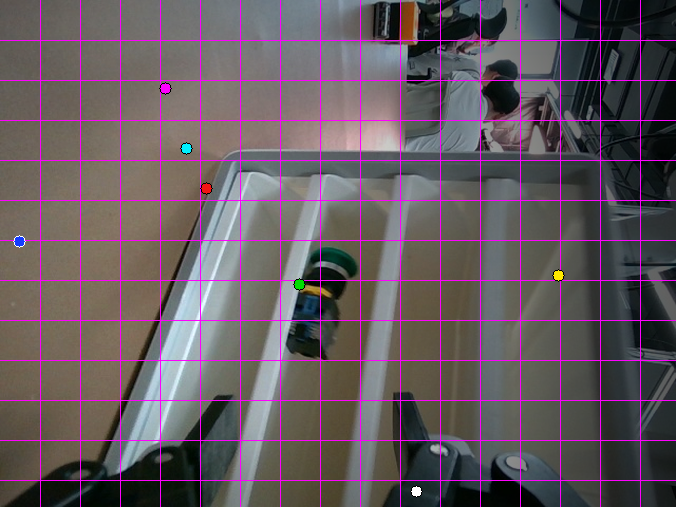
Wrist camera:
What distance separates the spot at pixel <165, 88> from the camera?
That's 26.6 cm.
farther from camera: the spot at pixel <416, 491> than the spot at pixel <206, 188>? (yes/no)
no
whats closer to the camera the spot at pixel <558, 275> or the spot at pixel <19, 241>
The spot at pixel <19, 241> is the nearer one.
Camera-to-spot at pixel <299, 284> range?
It's 28.3 cm away.
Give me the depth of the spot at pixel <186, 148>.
Around 29.3 cm.
